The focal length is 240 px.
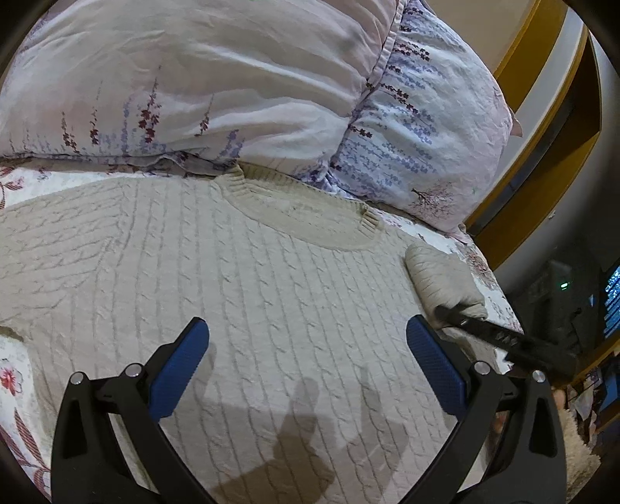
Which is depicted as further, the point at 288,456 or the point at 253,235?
the point at 253,235

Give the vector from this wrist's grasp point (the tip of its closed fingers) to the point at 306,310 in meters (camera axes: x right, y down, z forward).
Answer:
(-0.001, 0.007, 0.044)

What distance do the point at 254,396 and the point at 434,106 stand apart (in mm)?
409

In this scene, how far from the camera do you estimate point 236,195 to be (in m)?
0.224

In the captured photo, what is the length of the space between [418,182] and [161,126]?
0.372 meters

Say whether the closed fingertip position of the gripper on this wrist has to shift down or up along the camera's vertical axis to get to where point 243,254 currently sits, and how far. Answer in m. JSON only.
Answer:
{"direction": "up", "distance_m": 0.035}

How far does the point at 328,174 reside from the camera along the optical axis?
320mm

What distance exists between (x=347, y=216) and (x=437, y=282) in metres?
0.140

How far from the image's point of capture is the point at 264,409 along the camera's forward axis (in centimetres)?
11.2

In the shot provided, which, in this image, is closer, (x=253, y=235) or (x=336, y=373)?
(x=336, y=373)

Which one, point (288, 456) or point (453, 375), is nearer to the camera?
point (453, 375)

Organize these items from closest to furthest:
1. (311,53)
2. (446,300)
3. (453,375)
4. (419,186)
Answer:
1. (453,375)
2. (311,53)
3. (446,300)
4. (419,186)

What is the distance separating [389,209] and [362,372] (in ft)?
1.078

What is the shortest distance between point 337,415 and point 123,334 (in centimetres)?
13.8

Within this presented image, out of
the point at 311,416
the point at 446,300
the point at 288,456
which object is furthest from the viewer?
the point at 446,300

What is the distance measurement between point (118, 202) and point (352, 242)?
0.239m

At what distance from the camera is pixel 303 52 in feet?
0.567

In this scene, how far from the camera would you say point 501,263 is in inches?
50.73

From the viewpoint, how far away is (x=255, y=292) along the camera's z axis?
164mm

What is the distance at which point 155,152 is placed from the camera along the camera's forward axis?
0.188 metres

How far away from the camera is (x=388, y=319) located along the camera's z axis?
0.686 ft

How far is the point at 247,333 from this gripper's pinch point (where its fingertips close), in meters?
0.042

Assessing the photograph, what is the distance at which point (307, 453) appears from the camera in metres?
0.101

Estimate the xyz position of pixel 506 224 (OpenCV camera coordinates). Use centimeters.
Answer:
(141.1, -21.1, 125.6)

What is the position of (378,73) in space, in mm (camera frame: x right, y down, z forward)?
(99, -255, 254)

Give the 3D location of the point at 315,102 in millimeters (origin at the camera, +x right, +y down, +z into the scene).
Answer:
(8, -169, 228)

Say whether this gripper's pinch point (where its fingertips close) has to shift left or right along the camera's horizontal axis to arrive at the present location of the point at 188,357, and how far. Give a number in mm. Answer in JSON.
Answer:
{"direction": "left", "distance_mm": 49}
